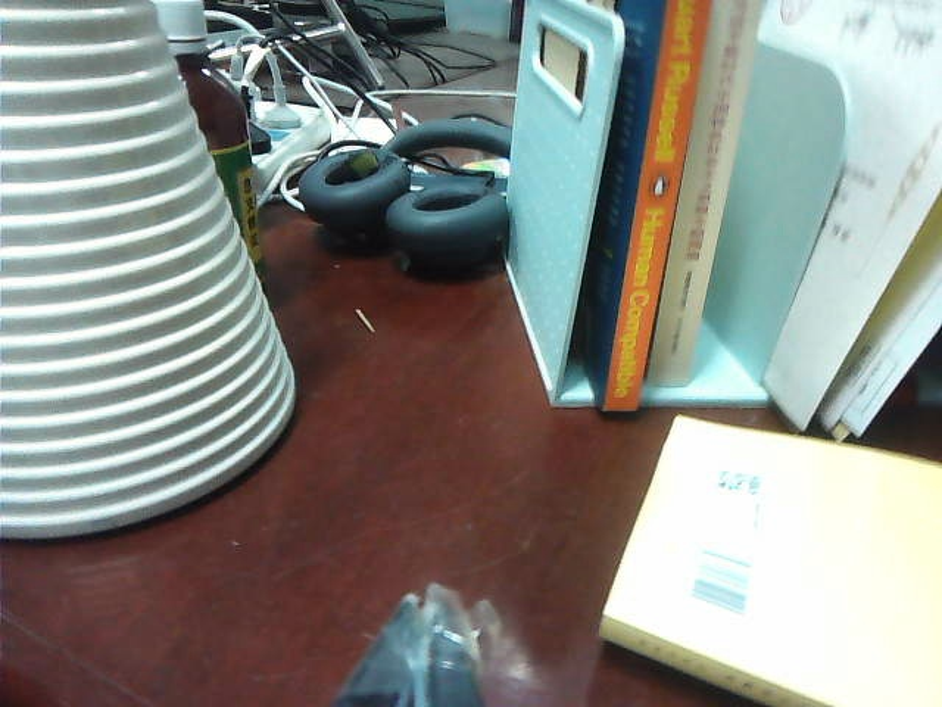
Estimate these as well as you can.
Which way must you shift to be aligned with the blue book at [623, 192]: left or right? right
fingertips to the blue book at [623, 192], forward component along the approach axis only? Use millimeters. 226 mm along the approach axis.
